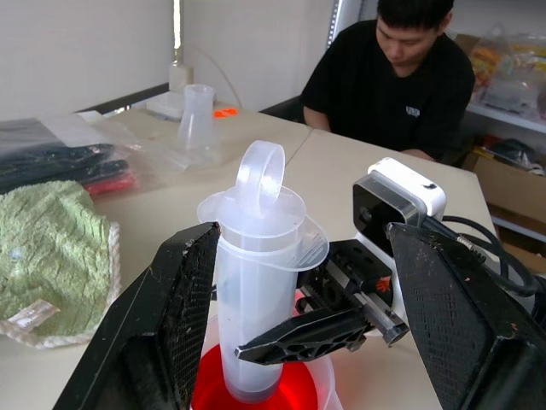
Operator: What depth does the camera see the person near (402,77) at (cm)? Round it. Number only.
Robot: 95
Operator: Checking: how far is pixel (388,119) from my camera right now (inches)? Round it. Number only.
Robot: 40
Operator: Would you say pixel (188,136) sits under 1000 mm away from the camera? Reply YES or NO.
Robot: YES
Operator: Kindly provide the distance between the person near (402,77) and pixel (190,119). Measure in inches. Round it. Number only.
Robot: 27
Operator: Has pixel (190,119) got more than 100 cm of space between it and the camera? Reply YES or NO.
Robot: NO
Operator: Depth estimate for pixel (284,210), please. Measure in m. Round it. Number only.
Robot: 0.14
